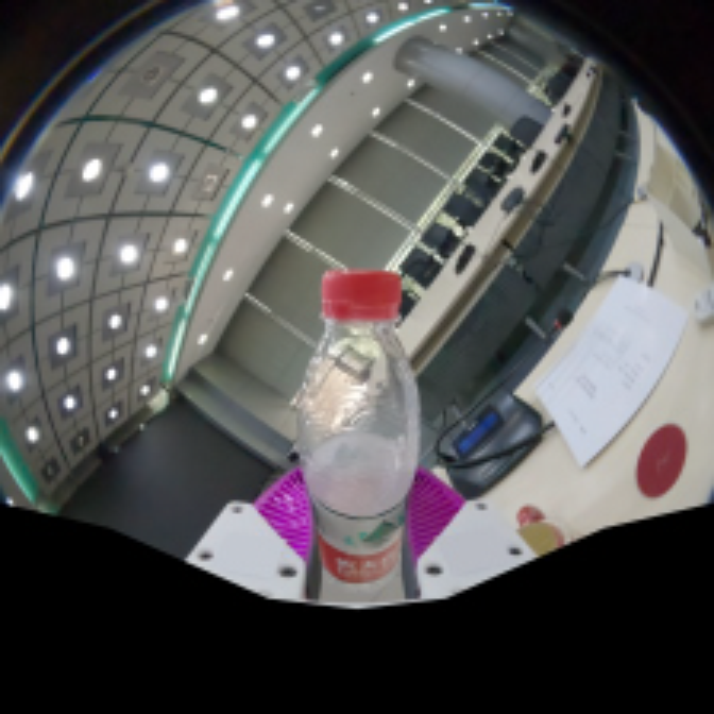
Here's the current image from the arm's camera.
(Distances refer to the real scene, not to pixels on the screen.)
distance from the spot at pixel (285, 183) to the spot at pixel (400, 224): 2.21 m
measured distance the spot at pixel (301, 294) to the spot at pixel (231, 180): 2.75 m
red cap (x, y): (364, 294)
